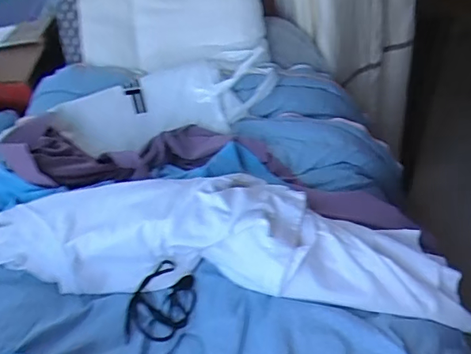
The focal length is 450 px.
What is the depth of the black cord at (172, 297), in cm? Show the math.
Edges: (175, 265), (126, 339)
Physical size ≈ 11.1 cm
Size in pixels = sqrt((175 - 126)^2 + (339 - 265)^2) = 89 px
Distance from the camera = focal length * physical size / size in pixels = 450 * 11.1 / 89 = 56.1 cm
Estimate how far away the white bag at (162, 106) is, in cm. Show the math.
Edges: (53, 126), (274, 70)
Physical size ≈ 40.1 cm
Size in pixels = sqrt((274 - 53)^2 + (126 - 70)^2) = 228 px
Distance from the camera = focal length * physical size / size in pixels = 450 * 40.1 / 228 = 79.1 cm
